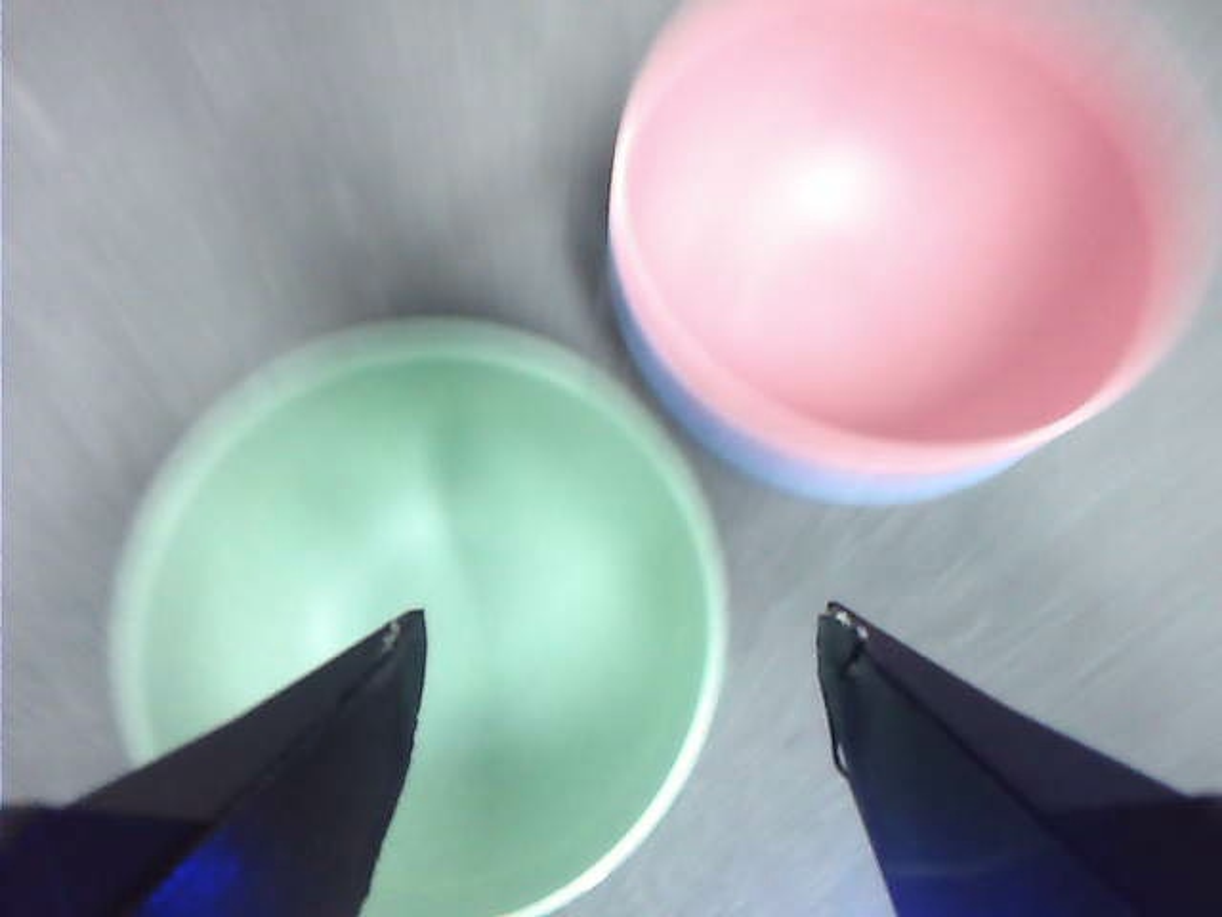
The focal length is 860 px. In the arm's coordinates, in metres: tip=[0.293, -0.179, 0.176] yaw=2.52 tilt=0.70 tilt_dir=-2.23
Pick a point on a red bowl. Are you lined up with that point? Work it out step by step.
Red bowl: at (888, 222)
Going straight down, the gripper lands at: (614, 695)
Error right in the image ~ 0.098 m
Error up in the image ~ 0.161 m
Image right, in the arm's axes = (cos(yaw), sin(yaw)) = (cos(2.52), sin(2.52)) = (-0.813, 0.582)
Image up, in the arm's axes = (-sin(yaw), cos(yaw)) = (-0.582, -0.813)
Move = error right * image right + error up * image up = 0.098 * (-0.813, 0.582) + 0.161 * (-0.582, -0.813) = (-0.173, -0.074) m
Goal = tip + move = (0.293, -0.179) + (-0.173, -0.074) = (0.120, -0.253) m
Distance to move = sqrt((-0.173)**2 + (-0.074)**2) = 0.188 m
Lined up (within 0.02 m)? 0.188 >= 0.02, so no
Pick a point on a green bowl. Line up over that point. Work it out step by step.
Green bowl: at (487, 554)
Going straight down, the gripper lands at: (614, 695)
Error right in the image ~ -0.041 m
Error up in the image ~ 0.047 m
Image right, in the arm's axes = (cos(yaw), sin(yaw)) = (cos(2.52), sin(2.52)) = (-0.813, 0.582)
Image up, in the arm's axes = (-sin(yaw), cos(yaw)) = (-0.582, -0.813)
Move = error right * image right + error up * image up = -0.041 * (-0.813, 0.582) + 0.047 * (-0.582, -0.813) = (0.006, -0.062) m
Goal = tip + move = (0.293, -0.179) + (0.006, -0.062) = (0.299, -0.241) m
Distance to move = sqrt(0.006**2 + (-0.062)**2) = 0.062 m
Already lined up (within 0.02 m)? 0.062 >= 0.02, so no
